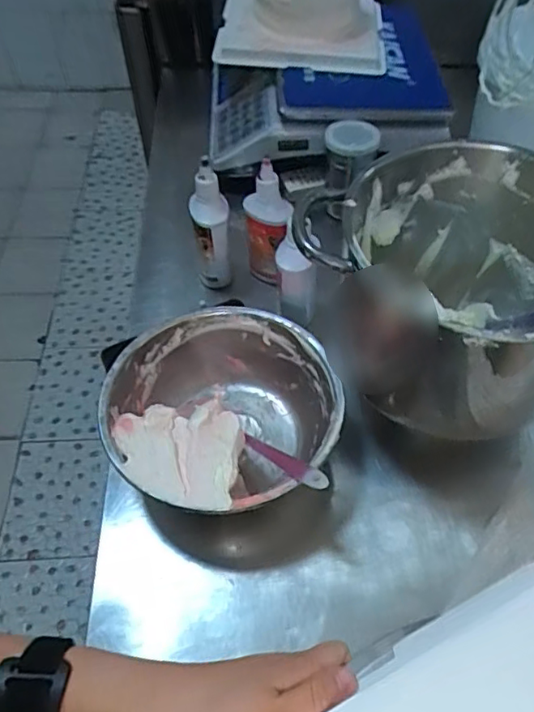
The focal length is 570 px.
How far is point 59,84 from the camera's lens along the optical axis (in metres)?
2.168

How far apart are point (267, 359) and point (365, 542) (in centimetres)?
21.0

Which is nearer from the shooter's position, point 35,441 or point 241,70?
point 241,70

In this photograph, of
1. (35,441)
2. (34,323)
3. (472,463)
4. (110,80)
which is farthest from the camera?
(110,80)

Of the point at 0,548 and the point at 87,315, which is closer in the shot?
the point at 0,548

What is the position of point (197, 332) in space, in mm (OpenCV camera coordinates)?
(-69, -23, 579)

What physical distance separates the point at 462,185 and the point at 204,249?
0.928ft

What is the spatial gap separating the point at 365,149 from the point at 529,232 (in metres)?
0.252

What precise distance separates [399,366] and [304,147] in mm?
386

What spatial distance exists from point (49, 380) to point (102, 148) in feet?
3.153

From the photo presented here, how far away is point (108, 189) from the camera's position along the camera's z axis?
2.049 m

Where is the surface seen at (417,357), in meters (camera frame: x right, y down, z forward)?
(0.133, 0.002, 0.495)

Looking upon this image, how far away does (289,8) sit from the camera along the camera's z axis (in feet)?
2.440

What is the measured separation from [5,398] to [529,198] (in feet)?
4.529

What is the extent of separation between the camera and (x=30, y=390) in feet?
5.071

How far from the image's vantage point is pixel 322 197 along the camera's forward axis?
19.06 inches

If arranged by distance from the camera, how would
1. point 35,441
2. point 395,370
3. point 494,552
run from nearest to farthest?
point 494,552 → point 395,370 → point 35,441

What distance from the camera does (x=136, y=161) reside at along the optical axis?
2098mm

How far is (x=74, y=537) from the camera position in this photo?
1306mm

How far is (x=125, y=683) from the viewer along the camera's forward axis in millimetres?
307

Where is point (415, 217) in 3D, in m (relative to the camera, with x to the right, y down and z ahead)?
(0.147, -0.137, 0.566)

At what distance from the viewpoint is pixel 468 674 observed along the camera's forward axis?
0.308m

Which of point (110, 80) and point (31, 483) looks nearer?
point (31, 483)
